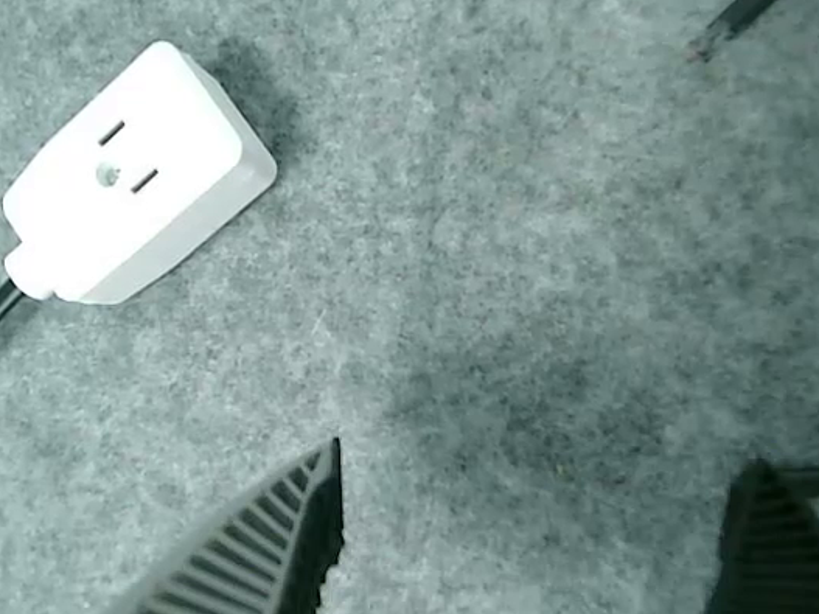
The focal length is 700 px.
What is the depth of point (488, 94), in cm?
11.8
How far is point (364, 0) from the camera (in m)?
0.120
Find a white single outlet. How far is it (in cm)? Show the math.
Position in the image: (142, 174)
Edge pixels: (14, 280), (230, 99)
Size in pixels = sqrt((230 - 14)^2 + (280 - 99)^2) = 282 px
Physical size ≈ 4.8 cm
Depth = focal length * physical size / size in pixels = 700 * 4.8 / 282 = 11.9 cm
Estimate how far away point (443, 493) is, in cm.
12.1
